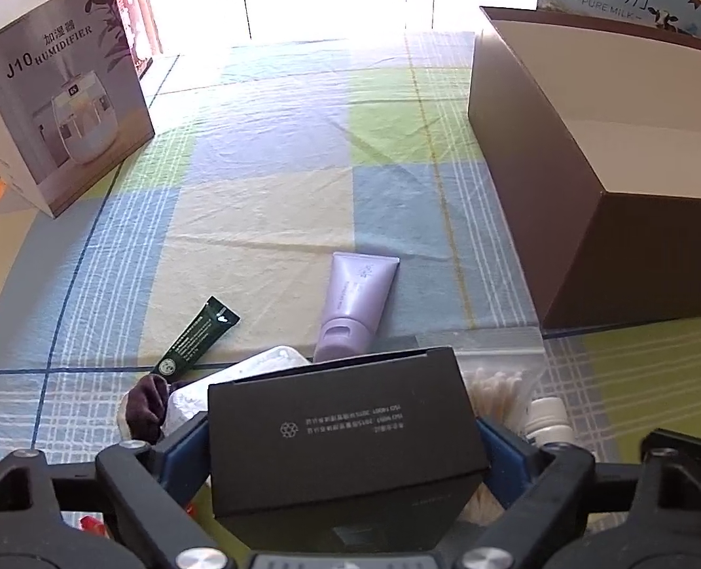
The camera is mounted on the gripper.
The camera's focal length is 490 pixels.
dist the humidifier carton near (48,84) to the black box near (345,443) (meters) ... 0.364
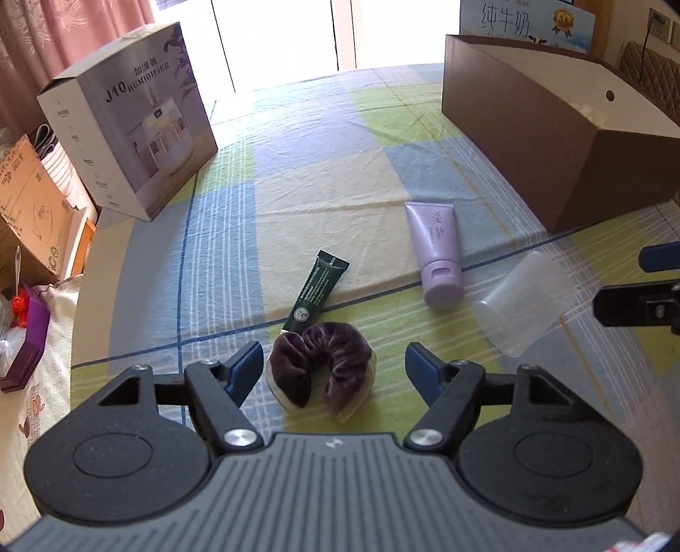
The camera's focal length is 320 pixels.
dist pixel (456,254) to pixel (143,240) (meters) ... 0.298
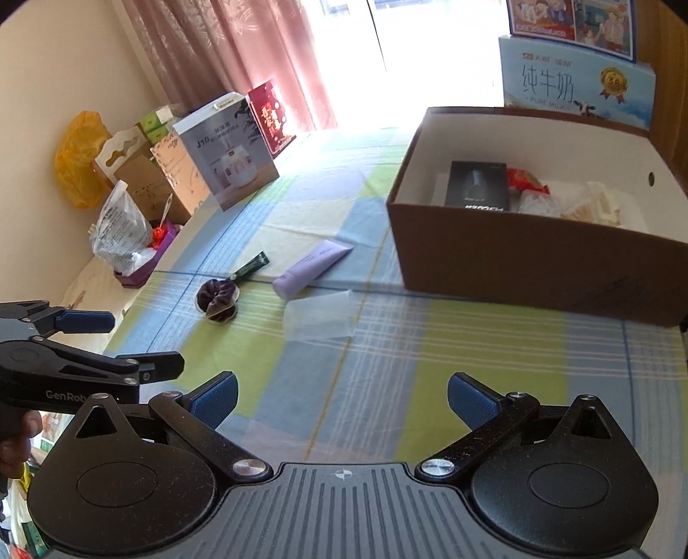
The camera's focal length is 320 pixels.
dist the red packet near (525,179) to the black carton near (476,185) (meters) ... 0.081
